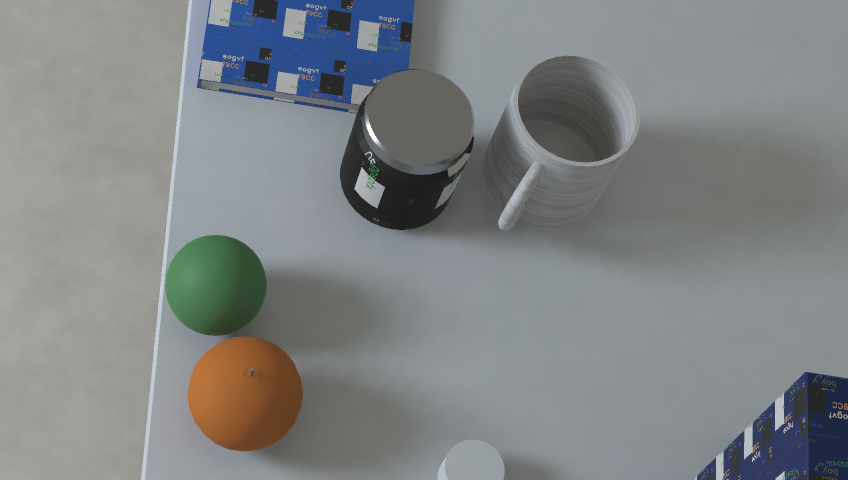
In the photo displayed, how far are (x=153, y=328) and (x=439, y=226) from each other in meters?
0.787

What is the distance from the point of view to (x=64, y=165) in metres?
2.057

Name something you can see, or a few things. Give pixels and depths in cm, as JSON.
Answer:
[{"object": "jar", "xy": [407, 149], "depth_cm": 118.7}]

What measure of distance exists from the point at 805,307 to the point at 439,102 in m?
0.317

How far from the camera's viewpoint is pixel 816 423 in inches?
40.85

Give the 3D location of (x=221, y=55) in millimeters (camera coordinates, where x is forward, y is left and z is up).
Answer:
(1288, 145, 132)

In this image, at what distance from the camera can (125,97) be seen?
210.9 cm

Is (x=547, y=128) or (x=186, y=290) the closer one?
(x=186, y=290)

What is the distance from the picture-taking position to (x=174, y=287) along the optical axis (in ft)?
3.831

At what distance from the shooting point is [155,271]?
79.62 inches

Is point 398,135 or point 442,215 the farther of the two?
point 442,215

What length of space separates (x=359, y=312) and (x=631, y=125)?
228 mm

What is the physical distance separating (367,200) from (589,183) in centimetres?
15.3

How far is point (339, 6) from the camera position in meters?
1.325

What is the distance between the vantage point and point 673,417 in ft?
4.097

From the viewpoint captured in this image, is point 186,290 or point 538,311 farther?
point 538,311

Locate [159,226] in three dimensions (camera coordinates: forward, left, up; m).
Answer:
(2.047, 0.301, 0.015)

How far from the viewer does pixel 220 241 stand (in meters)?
1.174
